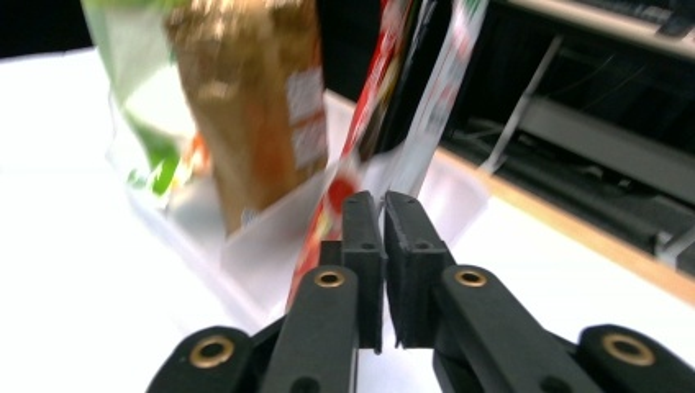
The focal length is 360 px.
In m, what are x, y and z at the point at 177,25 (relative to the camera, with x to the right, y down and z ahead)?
(-0.079, -0.080, 0.166)

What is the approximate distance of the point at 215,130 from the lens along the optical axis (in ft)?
0.635

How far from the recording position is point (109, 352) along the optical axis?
0.195 metres

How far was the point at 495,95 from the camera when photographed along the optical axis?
1.904 m

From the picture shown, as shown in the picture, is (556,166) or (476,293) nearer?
(476,293)

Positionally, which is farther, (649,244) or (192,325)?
(649,244)

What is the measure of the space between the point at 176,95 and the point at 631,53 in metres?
0.995

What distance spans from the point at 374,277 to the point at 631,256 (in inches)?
16.20

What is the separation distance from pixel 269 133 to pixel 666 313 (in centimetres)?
34.8

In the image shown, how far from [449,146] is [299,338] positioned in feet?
6.024

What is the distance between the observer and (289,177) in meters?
0.226

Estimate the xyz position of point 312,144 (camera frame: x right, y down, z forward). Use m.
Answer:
(-0.022, -0.032, 0.223)

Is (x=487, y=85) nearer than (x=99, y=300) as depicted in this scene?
No

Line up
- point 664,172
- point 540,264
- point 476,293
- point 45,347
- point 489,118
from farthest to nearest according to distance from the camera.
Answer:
point 489,118
point 664,172
point 540,264
point 45,347
point 476,293

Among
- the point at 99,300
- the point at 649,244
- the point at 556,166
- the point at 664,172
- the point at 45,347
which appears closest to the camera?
the point at 45,347

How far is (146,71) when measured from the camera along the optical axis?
228 mm

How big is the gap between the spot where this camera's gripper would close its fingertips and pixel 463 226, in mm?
111

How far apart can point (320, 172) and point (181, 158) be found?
9.8cm

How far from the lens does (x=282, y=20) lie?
17.2 cm

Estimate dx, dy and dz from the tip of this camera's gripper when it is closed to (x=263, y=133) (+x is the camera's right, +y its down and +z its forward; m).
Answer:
(-0.055, -0.042, 0.086)

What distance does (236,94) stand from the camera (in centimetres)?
18.2

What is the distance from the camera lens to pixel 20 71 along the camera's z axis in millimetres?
390

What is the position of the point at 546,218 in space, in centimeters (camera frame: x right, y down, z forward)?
(21.8, 2.4, 38.6)

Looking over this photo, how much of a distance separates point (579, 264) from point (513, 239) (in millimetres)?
60

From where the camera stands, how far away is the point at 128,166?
0.249 metres

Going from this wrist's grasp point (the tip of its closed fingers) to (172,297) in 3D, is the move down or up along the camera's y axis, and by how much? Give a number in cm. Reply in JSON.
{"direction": "down", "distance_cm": 5.8}

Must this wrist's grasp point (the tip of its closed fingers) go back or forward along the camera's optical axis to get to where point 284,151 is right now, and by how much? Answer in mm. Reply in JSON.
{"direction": "forward", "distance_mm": 100}
